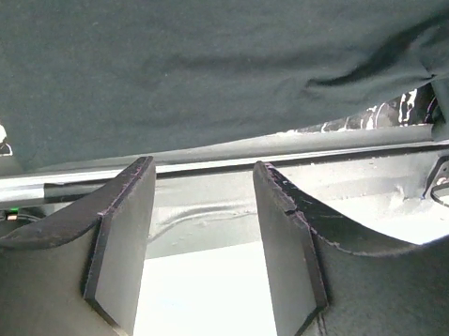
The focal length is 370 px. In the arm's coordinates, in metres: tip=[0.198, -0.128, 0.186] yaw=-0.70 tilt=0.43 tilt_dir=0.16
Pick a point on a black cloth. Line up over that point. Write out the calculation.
Black cloth: pixel (218, 13)
Spot straight below the gripper: (145, 34)
Error right in the picture ≈ 0.060 m
Error up in the picture ≈ 0.013 m
Picture right, in the arm's axes = (cos(yaw), sin(yaw)) = (cos(-0.70), sin(-0.70)) = (0.765, -0.644)
Picture up, in the arm's axes = (-sin(yaw), cos(yaw)) = (0.644, 0.765)
Move = error right · picture right + error up · picture up = 0.060 · (0.765, -0.644) + 0.013 · (0.644, 0.765) = (0.054, -0.029) m
Target = tip + move = (0.198, -0.128) + (0.054, -0.029) = (0.252, -0.157) m
Length of the move = √(0.054² + (-0.029)²) = 0.061 m
Lined up already (within 0.02 m)? 0.061 ≥ 0.02, so no
